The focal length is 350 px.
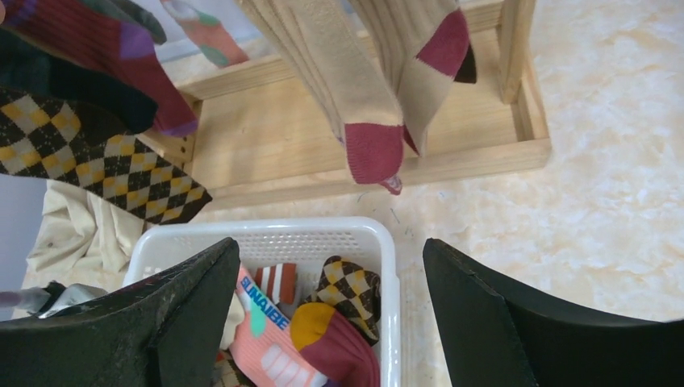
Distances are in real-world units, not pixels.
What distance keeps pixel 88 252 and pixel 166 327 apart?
1.970ft

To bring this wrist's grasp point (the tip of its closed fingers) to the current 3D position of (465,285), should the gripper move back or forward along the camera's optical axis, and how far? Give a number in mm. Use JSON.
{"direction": "back", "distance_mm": 46}

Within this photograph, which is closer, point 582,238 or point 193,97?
point 582,238

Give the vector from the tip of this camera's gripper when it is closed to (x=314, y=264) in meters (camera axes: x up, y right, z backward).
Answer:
(-0.071, -0.034, -0.314)

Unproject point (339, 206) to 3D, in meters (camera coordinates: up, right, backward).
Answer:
(-0.016, -0.005, -0.493)

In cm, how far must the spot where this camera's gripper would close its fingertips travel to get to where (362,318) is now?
26.4

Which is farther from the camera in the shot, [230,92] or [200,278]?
[230,92]

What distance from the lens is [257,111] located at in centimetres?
59.5

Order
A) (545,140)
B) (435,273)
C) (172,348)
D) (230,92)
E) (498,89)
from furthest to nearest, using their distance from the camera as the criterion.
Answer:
(230,92) → (498,89) → (545,140) → (435,273) → (172,348)

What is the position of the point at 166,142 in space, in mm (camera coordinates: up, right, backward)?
(87, -286, -565)

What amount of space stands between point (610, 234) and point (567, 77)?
20.4 centimetres

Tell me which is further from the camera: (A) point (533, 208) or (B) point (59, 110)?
(A) point (533, 208)

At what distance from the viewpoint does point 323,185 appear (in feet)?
1.521

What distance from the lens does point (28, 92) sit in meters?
0.293

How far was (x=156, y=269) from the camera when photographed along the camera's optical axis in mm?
468

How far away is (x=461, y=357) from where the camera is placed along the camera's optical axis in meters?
0.106

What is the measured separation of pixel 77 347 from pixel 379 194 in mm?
433

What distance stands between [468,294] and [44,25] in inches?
19.22

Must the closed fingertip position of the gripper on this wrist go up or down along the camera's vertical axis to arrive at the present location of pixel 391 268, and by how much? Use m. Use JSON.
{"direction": "down", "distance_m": 0.050}

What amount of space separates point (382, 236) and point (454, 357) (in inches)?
9.38

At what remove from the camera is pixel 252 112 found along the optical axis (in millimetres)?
598

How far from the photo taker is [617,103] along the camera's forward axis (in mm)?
412

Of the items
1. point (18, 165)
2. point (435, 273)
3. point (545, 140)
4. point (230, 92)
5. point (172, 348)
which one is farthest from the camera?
point (230, 92)

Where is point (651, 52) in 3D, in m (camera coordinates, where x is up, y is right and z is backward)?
(0.174, 0.374, -0.418)

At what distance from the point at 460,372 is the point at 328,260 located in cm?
31.4

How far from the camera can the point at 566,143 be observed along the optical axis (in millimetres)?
417

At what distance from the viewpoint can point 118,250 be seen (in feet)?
1.825
